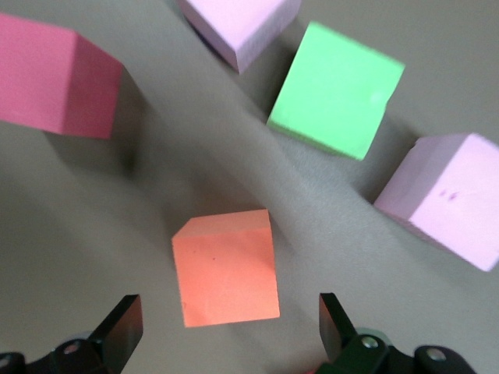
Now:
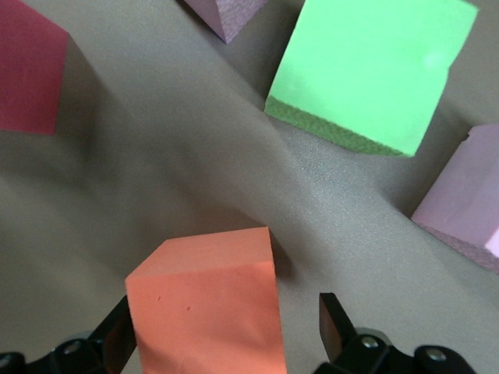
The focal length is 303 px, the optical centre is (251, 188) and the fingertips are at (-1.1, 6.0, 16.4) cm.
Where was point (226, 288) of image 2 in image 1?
[240, 244]
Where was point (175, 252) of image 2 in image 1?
[202, 223]
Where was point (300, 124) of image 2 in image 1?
[291, 135]
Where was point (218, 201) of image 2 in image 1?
[231, 189]
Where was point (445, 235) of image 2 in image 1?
[394, 216]
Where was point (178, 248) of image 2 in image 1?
[204, 222]
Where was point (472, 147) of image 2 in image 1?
[415, 153]
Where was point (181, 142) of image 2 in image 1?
[204, 146]
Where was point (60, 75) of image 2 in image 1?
[115, 94]
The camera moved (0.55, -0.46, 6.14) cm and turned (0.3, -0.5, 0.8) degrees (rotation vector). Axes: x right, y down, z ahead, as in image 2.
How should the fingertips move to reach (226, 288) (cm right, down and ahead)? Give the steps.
Same point in image 1: (240, 244)
Lens distortion: small
With the camera's turn undone = (240, 244) rotated by (-0.3, 0.5, -0.8) degrees = (243, 246)
Disparity in y = 246 - 288 = -42 px
Pixels from centre = 246 - 188 = 58 px
Depth = (focal length * move down - pixels from centre * move ahead) / disparity = (303 * (-0.46) - 58 * 6.14) / (-42) = (-139.38 - 356.12) / (-42) = -495.5 / (-42) = 11.8 cm
Right of the camera = (x - centre x) * depth / focal length = (226 - 251) * 11.8 / 303 = -1.0 cm
Down from the camera = (y - centre y) * depth / focal length = (288 - 188) * 11.8 / 303 = 3.9 cm
Offset = (right, down, depth) - fingertips = (-1.0, 3.9, 11.8) - (-1.1, 6.0, 16.4) = (0.1, -2.1, -4.6) cm
If I closed now, would that point be between the fingertips? no
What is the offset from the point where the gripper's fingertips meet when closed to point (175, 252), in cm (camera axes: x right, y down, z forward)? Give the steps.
Same point in image 1: (202, 223)
Lens distortion: small
With the camera's turn undone = (202, 223) rotated by (-0.3, 0.5, -0.8) degrees = (205, 225)
Disparity in x = 205 - 175 = 30 px
Pixels from centre = 205 - 251 = -46 px
Depth = (focal length * move right - pixels from centre * move ahead) / disparity = (303 * 0.55 - (-46) * 6.14) / 30 = (166.65 - (-282.44)) / 30 = 449.09 / 30 = 15.0 cm
Right of the camera = (x - centre x) * depth / focal length = (175 - 251) * 15.0 / 303 = -3.8 cm
Down from the camera = (y - centre y) * depth / focal length = (252 - 188) * 15.0 / 303 = 3.2 cm
Offset = (right, down, depth) - fingertips = (-3.8, 3.2, 15.0) - (-1.1, 6.0, 16.4) = (-2.7, -2.8, -1.4) cm
If I closed now, would that point be between the fingertips? no
